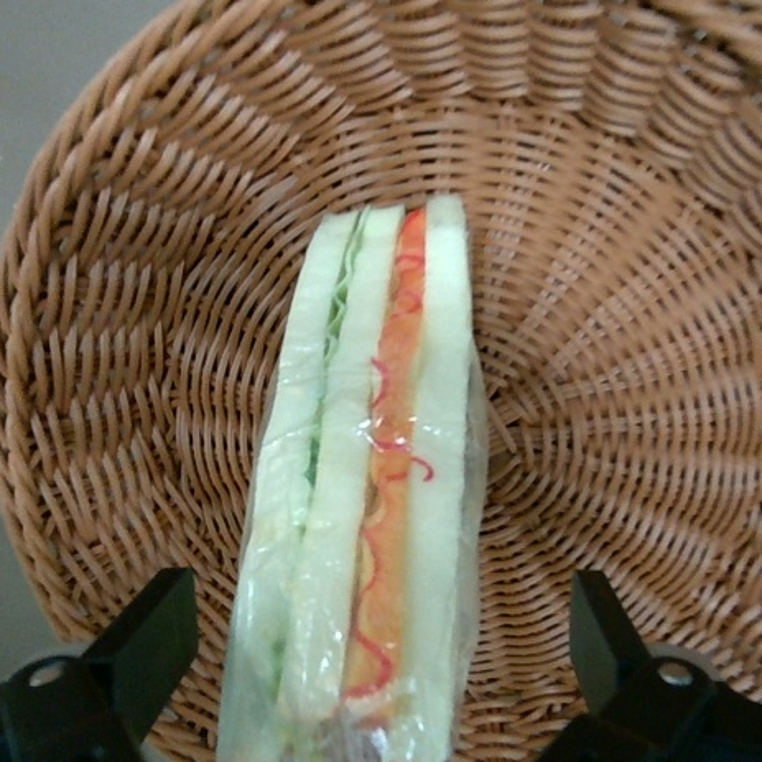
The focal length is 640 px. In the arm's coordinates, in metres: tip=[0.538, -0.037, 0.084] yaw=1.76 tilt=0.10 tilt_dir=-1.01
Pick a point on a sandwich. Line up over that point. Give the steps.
Sandwich: at (371, 501)
Spot straight below the gripper: (388, 580)
Gap right in the picture ≈ -0.001 m
Gap up in the picture ≈ 0.029 m
Picture right, in the arm's axes = (cos(yaw), sin(yaw)) = (cos(1.76), sin(1.76)) = (-0.188, 0.982)
Picture up, in the arm's axes = (-sin(yaw), cos(yaw)) = (-0.982, -0.188)
Move = gap right × picture right + gap up × picture up = -0.001 × (-0.188, 0.982) + 0.029 × (-0.982, -0.188) = (-0.028, -0.006) m
New position = tip + move = (0.538, -0.037) + (-0.028, -0.006) = (0.510, -0.043) m
Length of the move = √((-0.028)² + (-0.006)²) = 0.029 m
Lined up to begin with (within 0.02 m)? 0.029 ≥ 0.02, so no
